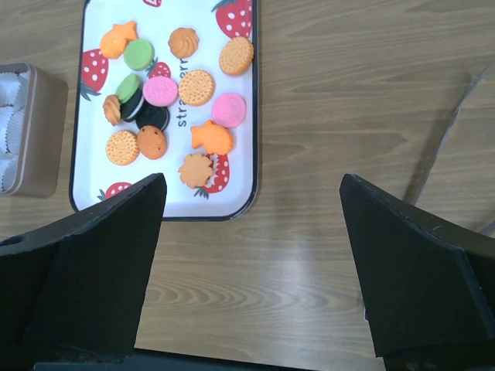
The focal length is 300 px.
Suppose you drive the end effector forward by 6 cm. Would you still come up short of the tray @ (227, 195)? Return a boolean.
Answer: True
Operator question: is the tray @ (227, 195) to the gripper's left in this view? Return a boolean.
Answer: True
